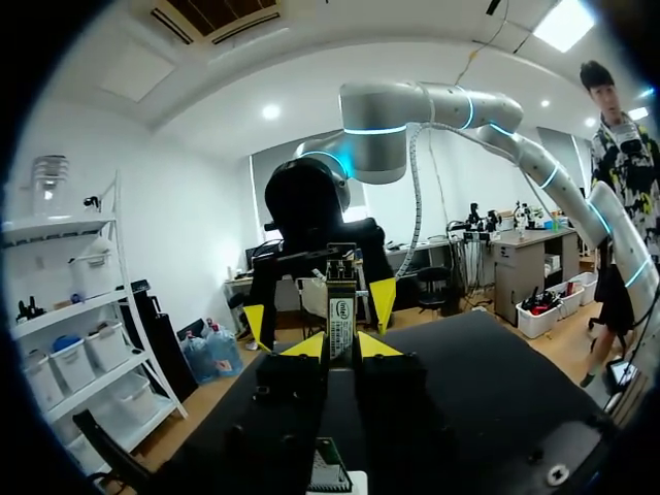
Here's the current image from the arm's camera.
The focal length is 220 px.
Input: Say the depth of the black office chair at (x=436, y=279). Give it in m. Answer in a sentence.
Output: As far as I can tell, the black office chair at (x=436, y=279) is 1.868 m from the camera.
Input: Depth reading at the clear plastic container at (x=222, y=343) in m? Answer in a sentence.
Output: The z-distance from the camera to the clear plastic container at (x=222, y=343) is 1.567 m.
